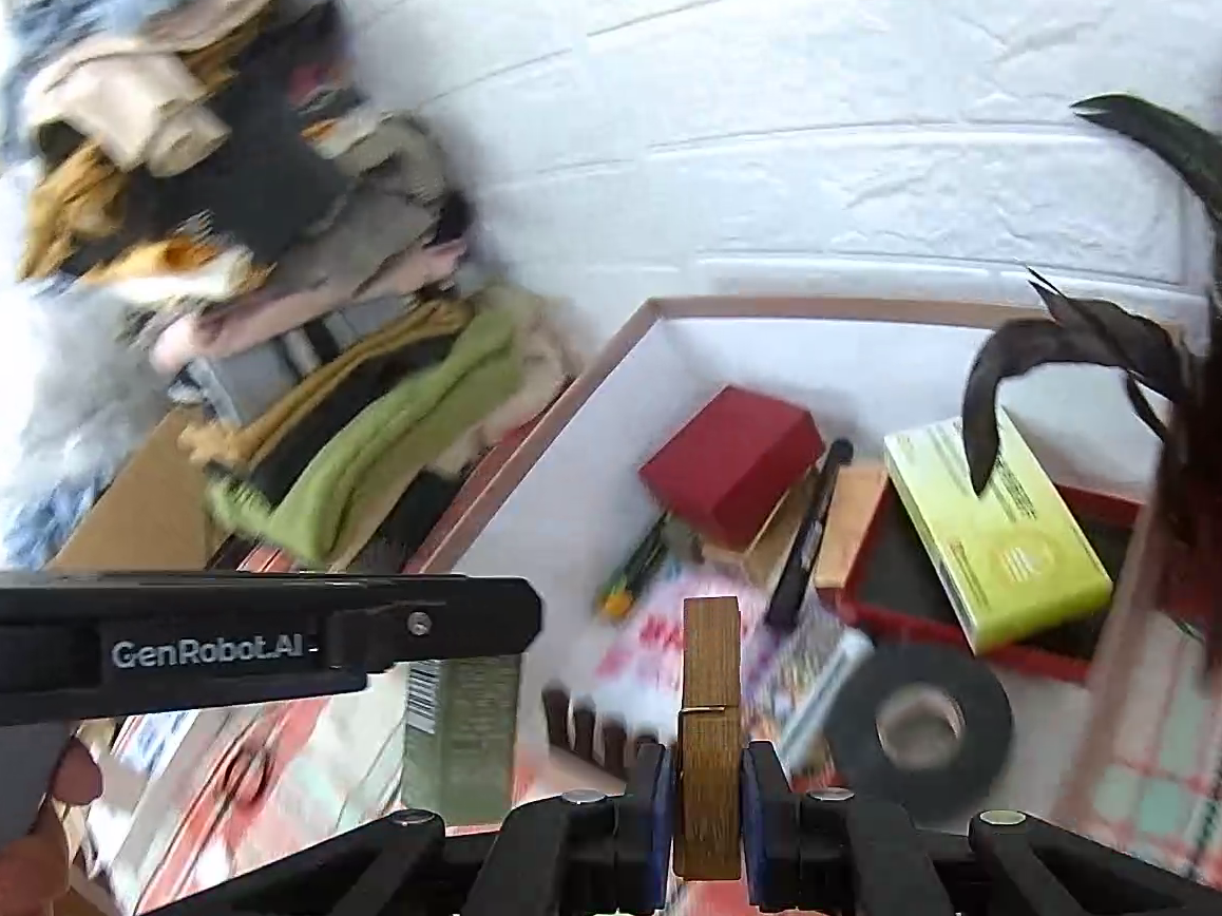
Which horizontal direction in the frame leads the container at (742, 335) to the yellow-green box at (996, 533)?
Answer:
Right.
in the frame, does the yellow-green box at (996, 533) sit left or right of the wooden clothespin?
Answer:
Right.
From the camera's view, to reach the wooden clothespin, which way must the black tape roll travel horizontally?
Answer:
Left.
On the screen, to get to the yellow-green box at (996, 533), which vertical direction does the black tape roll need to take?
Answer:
Up.
